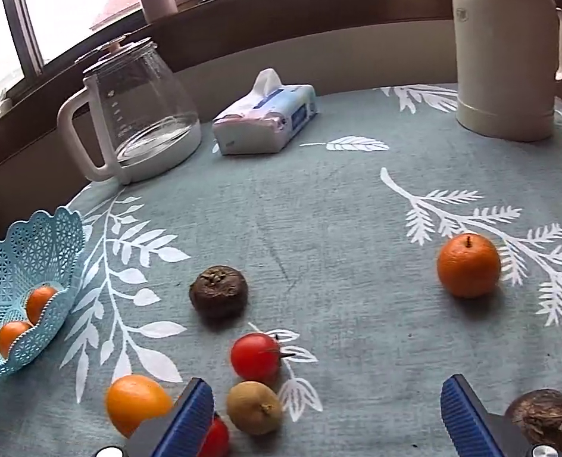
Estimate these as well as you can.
Q1. Camera distance of the spot at (180, 357)?
A1. 8.7 inches

Q2. For this image, determine the depth of the spot at (455, 213).
A2. 10.2 inches

Q3. Find the distance between the spot at (449, 328) and the camera.
A3. 7.2 inches

